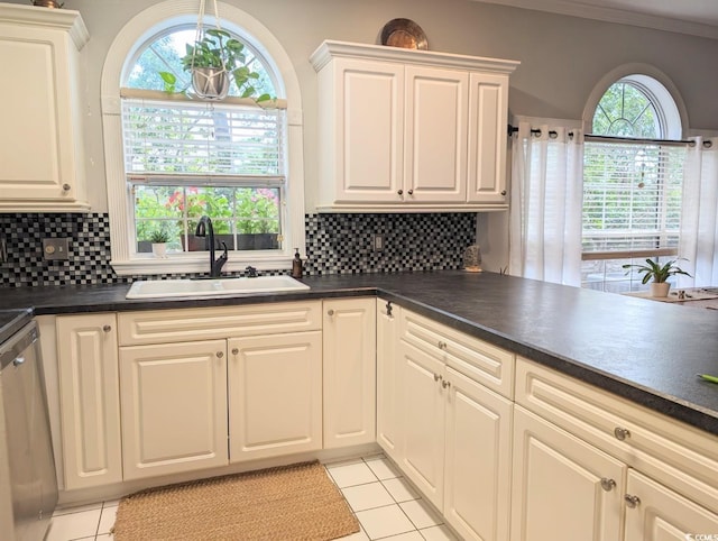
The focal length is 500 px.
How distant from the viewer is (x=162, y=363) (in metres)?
2.28

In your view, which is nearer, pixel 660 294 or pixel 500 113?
pixel 500 113

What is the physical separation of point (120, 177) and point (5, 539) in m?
1.76

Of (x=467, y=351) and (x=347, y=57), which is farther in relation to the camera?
(x=347, y=57)

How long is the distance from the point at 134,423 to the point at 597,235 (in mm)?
3324

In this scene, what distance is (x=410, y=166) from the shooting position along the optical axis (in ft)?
9.32

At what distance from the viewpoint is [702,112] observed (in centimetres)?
392

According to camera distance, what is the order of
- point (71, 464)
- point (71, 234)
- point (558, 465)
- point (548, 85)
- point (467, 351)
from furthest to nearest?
point (548, 85) > point (71, 234) > point (71, 464) > point (467, 351) > point (558, 465)

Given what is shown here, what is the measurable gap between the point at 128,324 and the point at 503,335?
1612 mm

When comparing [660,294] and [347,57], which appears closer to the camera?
[347,57]

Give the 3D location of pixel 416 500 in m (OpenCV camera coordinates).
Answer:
(0.27, 1.06, 2.30)

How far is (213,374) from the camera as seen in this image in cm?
236

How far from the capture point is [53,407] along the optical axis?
7.06ft

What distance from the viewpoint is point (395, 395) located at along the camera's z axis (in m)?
2.40

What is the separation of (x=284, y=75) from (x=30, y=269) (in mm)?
1725

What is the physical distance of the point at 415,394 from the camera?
2182mm

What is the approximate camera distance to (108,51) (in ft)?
8.63

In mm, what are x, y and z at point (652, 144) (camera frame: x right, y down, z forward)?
(2220, -955, 3791)

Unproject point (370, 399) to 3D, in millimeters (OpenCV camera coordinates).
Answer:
(61, 671, 2615)

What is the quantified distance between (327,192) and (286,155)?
14.0 inches

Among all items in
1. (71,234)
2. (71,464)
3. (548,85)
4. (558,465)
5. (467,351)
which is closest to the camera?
(558,465)

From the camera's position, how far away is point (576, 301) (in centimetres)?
212

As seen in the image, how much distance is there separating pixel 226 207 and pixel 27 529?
5.94 feet
